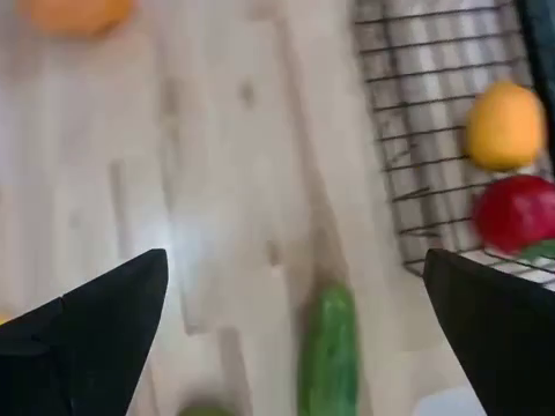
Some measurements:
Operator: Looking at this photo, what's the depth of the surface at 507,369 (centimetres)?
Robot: 8 centimetres
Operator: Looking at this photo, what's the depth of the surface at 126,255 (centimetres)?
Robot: 31 centimetres
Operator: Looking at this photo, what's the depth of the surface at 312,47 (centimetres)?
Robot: 35 centimetres
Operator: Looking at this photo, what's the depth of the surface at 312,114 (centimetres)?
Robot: 34 centimetres
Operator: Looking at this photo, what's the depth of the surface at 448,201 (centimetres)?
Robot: 35 centimetres
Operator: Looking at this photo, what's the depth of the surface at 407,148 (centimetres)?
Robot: 35 centimetres
